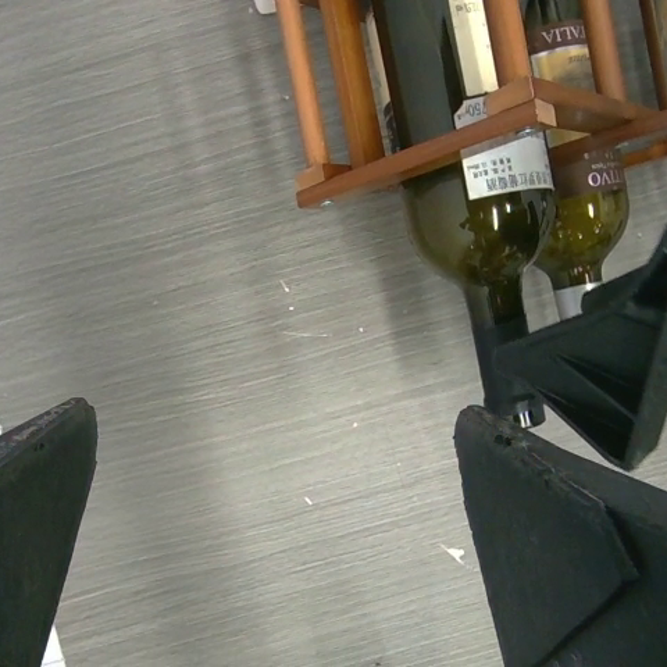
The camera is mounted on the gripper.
so is the bottle at pixel (x=481, y=200) more than 40 centimetres from the fingertips in a straight line or what? Answer yes or no.
no

Compared with the rack at pixel (x=535, y=103), is the gripper farther left? Answer yes or no.
yes

